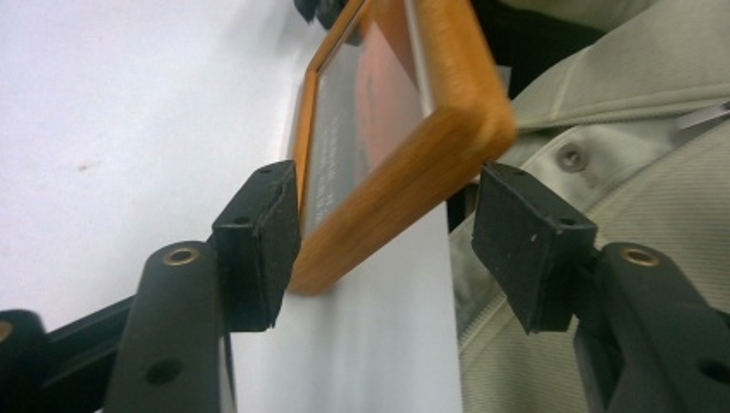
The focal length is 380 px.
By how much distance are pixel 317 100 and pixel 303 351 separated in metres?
0.156

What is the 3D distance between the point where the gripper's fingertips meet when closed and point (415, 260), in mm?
98

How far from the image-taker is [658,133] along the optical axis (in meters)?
0.183

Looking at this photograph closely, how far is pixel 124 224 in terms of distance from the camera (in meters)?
0.186

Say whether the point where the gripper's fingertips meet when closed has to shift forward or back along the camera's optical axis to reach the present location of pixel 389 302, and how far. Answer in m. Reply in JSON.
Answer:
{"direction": "forward", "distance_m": 0.075}

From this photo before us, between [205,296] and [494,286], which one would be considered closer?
[205,296]

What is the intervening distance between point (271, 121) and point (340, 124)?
0.084 metres

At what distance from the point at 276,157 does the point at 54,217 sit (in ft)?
0.379

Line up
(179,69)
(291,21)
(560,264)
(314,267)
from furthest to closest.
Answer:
(291,21)
(179,69)
(314,267)
(560,264)

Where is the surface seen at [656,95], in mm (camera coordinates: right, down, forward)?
(146, -56, 185)

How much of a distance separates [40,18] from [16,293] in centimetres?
23.3

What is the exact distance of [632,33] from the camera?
8.37 inches

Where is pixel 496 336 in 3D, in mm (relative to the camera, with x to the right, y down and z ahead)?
(71, 70, 202)

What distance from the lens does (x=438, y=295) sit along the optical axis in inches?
7.62

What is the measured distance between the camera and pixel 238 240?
75mm

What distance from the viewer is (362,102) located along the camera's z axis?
6.73 inches

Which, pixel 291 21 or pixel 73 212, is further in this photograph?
pixel 291 21

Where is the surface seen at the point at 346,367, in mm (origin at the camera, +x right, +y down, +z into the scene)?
(-8, 70, 163)

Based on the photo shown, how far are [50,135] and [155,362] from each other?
23.1 centimetres

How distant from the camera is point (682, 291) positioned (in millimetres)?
61

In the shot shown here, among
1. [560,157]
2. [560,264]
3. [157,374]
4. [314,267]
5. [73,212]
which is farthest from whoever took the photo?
[560,157]

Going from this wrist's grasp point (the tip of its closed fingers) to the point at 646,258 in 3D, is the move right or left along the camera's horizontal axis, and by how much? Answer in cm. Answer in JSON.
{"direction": "right", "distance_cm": 4.2}

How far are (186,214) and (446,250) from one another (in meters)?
0.143

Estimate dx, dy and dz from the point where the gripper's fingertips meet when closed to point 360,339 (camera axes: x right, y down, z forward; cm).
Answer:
(-1.2, 5.9, 6.0)

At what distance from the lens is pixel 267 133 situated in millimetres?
245

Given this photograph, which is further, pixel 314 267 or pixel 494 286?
pixel 494 286

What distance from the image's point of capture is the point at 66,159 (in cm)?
20.4
